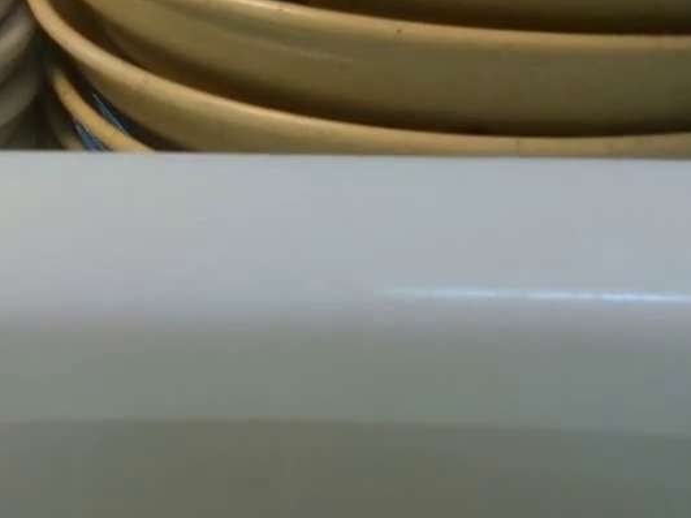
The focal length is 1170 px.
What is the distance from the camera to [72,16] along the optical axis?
235 mm

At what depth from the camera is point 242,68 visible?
0.21m

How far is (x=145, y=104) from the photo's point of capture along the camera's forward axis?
0.727 ft

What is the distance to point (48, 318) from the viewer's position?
0.14m

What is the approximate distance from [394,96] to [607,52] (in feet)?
0.12

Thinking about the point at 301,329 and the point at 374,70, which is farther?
the point at 374,70

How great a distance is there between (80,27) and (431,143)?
0.08 m

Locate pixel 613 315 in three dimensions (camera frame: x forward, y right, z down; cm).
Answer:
(14.5, 3.2, 0.7)

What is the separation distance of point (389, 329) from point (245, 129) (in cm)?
8.0

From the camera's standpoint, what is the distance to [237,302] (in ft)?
0.46

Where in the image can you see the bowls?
[501, 50]

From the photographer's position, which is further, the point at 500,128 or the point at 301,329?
the point at 500,128

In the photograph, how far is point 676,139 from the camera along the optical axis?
0.672 feet

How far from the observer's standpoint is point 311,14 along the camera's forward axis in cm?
19.8

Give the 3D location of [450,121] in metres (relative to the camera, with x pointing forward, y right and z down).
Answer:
(0.210, 0.018, -0.024)

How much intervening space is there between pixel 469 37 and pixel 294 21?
29mm

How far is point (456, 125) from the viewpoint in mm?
210
